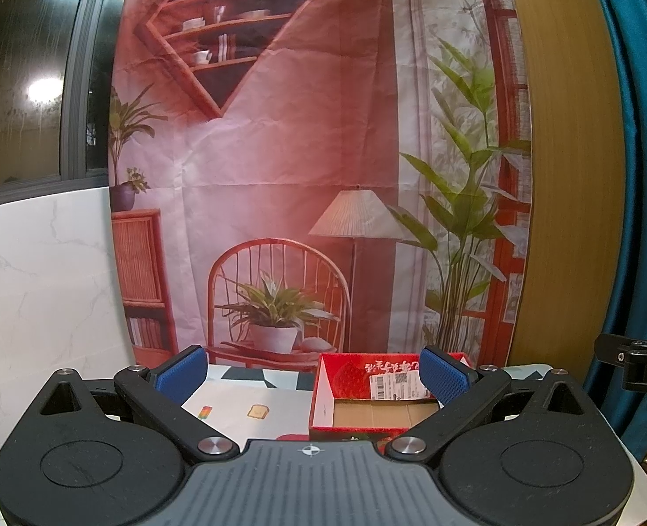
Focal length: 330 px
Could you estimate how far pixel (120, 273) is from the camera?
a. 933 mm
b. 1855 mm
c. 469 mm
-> a
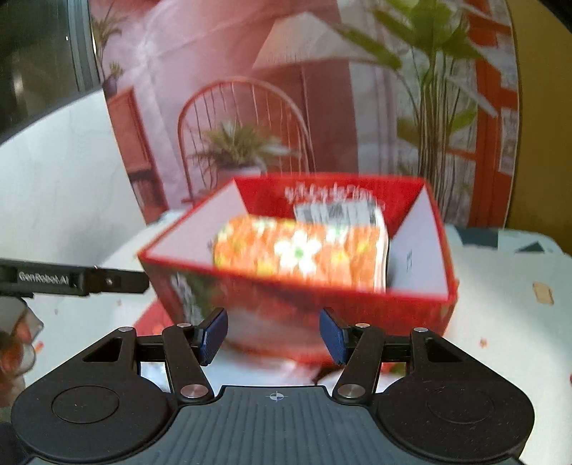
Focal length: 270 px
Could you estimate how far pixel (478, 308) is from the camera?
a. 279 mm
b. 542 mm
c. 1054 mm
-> a
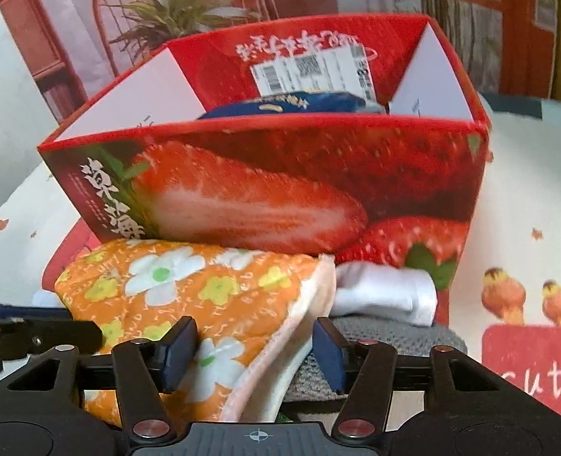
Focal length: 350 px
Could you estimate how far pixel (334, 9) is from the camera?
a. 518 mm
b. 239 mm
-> a
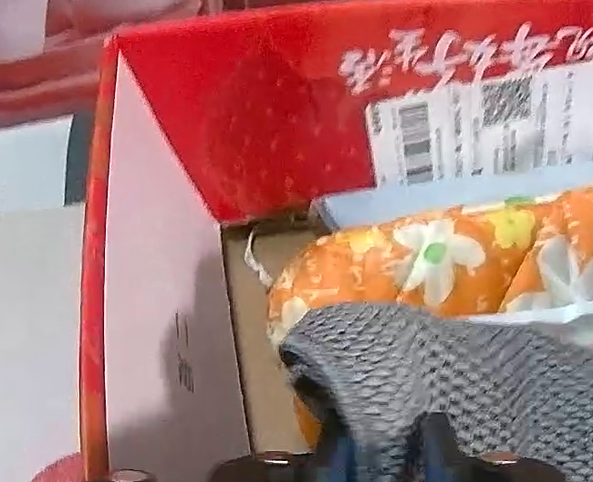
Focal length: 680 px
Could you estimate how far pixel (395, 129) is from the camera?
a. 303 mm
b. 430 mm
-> a
